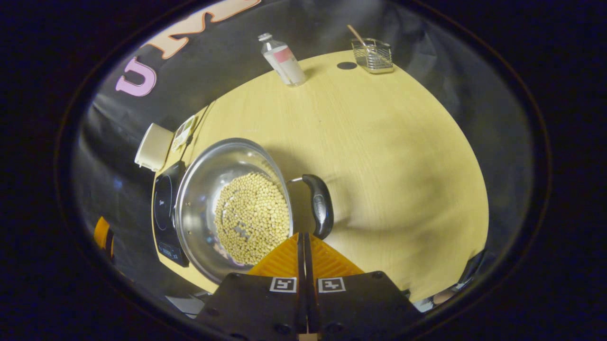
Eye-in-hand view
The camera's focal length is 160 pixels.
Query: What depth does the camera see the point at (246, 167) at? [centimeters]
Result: 26 cm
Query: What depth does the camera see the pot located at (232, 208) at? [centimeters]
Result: 26 cm
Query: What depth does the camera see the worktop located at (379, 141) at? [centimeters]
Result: 22 cm
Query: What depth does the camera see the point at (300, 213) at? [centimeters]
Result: 22 cm
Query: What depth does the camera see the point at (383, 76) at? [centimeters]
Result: 26 cm
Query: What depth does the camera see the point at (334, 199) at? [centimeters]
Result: 22 cm
